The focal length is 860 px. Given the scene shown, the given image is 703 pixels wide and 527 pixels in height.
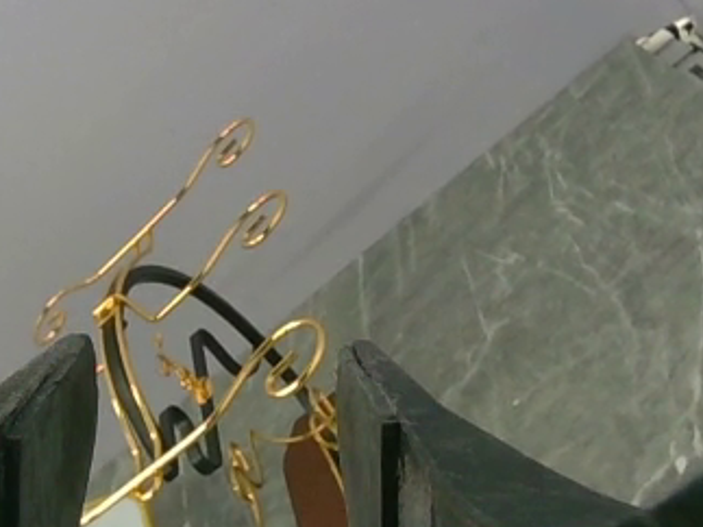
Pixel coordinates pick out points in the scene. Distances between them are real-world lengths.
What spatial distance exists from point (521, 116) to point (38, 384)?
78.1 centimetres

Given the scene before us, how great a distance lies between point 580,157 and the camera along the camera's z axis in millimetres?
774

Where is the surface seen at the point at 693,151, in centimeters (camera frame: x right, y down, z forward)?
(26.4, -8.8, 70.0)

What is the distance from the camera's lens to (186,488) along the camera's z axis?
84.6cm

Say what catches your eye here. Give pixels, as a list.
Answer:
- wine glass rack (190, 325)

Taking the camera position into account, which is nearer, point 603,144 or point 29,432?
point 29,432

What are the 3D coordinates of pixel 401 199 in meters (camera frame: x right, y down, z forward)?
(0.048, -0.064, 0.868)

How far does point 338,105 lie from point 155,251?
22.6 cm

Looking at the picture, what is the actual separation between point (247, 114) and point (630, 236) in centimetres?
33.8

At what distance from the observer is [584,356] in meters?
0.65

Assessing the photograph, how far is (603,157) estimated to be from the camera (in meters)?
0.76

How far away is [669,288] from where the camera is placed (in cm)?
64.0

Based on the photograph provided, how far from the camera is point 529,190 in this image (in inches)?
31.01

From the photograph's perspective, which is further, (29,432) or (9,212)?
(9,212)

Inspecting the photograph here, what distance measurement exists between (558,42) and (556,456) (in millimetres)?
393

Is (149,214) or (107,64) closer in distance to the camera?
(107,64)

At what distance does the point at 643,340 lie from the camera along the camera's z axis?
2.062 feet

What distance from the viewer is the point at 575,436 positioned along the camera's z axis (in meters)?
0.62
